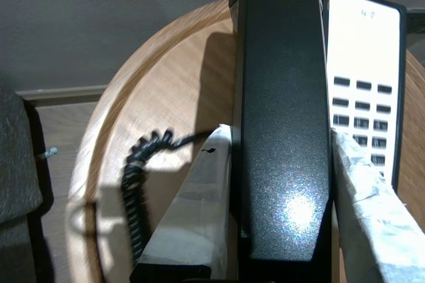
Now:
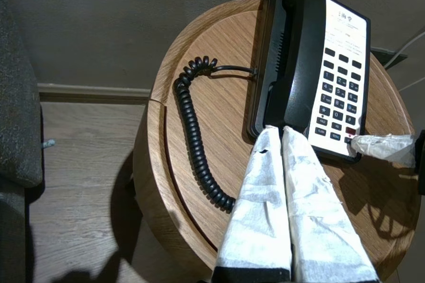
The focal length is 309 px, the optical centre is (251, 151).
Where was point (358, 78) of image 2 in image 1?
[387, 110]
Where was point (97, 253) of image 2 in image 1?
hidden
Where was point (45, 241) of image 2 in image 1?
[62, 251]
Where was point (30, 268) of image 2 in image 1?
[52, 279]
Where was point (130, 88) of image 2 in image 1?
hidden
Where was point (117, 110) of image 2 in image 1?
hidden
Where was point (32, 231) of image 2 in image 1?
[47, 244]
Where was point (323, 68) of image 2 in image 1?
[332, 110]
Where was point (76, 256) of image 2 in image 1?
hidden
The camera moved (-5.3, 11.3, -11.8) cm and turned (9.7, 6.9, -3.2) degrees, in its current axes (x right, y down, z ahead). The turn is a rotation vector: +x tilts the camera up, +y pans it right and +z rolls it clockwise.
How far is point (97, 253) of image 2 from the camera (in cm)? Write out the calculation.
In image 1: hidden, so can't triangulate
Depth ≈ 80.7 cm
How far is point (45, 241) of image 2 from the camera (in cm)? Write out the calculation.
In image 1: (62, 251)
Lens distortion: small
Corrected for the turn = (62, 251) rotated by (-9.7, -6.9, 3.2) degrees = (-19, 312)
Shift in y = 312 − 241 = 71 px
Pixels from centre = 312 − 151 = 161 px
Depth = (focal length × move down − pixels from centre × move ahead) ÷ shift = (309 × 11.3 − 161 × (-11.8)) ÷ 71 = (3491.7 − (-1899.8)) ÷ 71 = 5391.5 ÷ 71 = 75.9 cm
